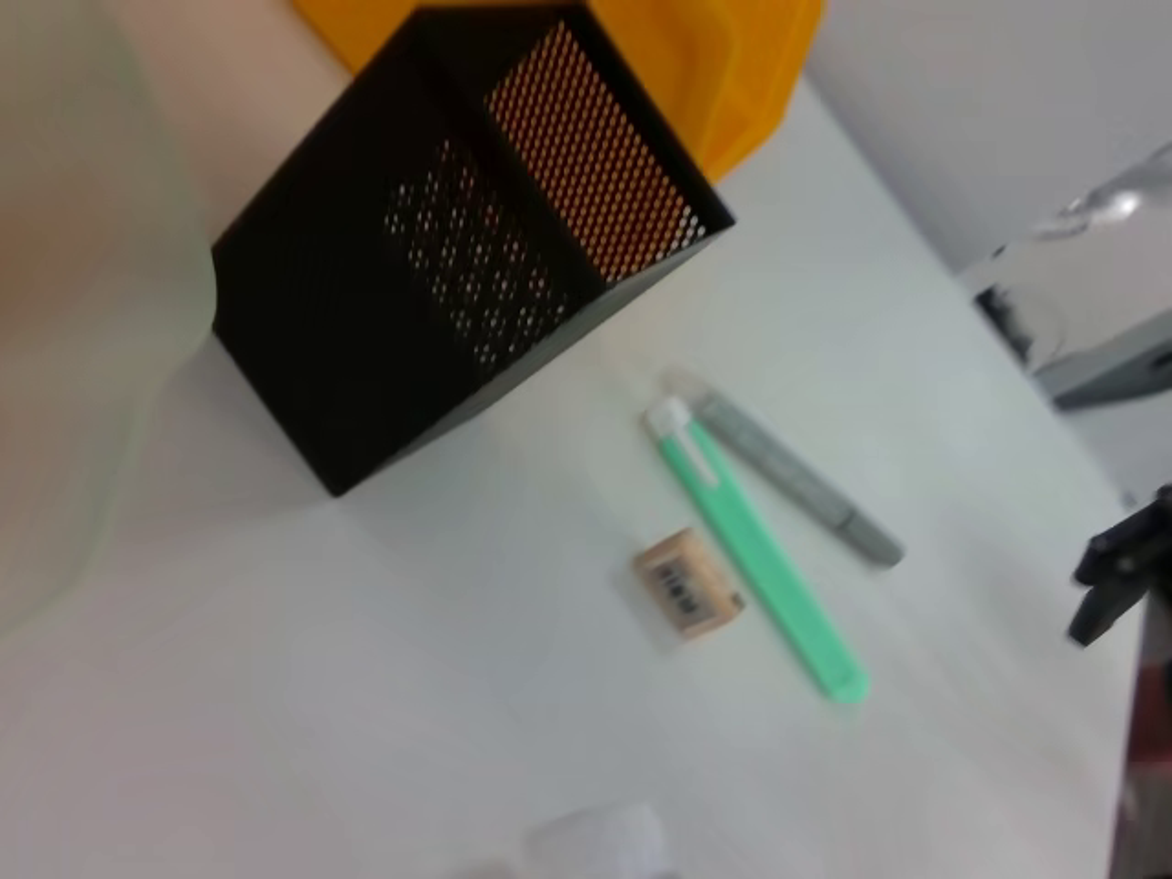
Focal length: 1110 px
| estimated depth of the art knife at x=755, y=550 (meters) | 0.402 |
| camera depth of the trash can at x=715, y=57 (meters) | 0.323 |
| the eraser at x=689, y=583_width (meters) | 0.025 |
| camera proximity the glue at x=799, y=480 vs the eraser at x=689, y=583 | eraser |
